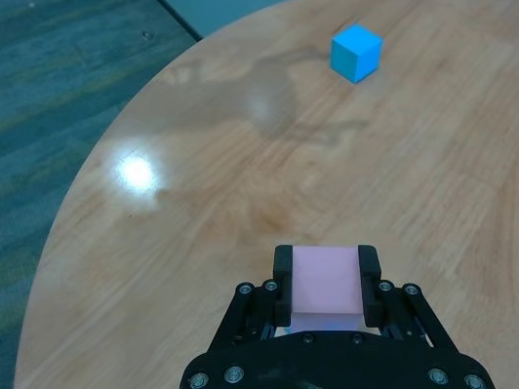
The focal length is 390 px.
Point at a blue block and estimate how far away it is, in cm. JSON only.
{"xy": [356, 47], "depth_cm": 31.1}
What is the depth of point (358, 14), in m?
0.39
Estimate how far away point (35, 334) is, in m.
0.21
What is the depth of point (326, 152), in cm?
28.6
